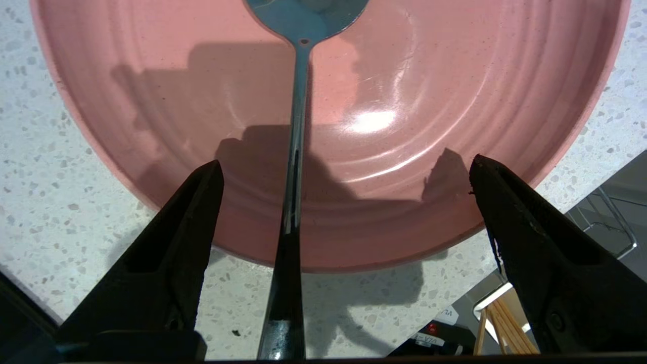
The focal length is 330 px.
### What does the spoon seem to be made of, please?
Shiny metal

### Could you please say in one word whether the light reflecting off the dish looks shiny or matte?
Shiny

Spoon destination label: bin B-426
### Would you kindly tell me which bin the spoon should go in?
Bin B-426

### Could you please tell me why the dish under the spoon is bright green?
The dish is actually pink, not green.

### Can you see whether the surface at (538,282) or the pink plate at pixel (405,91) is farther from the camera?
pink plate at pixel (405,91)

